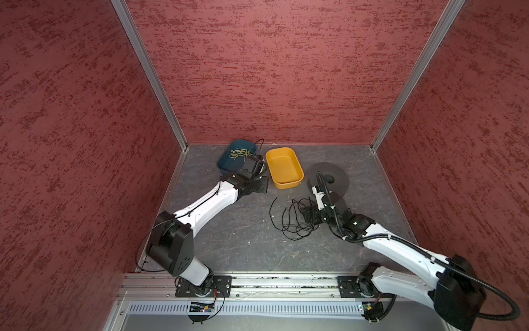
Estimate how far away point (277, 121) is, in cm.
113.0
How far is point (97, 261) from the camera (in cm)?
65.8
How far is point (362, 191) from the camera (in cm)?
103.8
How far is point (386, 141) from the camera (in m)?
1.174
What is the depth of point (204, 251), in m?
0.850
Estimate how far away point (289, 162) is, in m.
1.165
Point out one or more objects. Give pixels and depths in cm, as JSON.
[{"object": "white vented cable duct", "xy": [224, 310], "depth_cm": 72.0}]
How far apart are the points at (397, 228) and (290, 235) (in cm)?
49.9
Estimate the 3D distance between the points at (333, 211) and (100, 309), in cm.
84.5
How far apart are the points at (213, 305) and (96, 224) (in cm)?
48.7
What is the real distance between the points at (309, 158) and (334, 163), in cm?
14.5
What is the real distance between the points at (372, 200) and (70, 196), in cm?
117.4
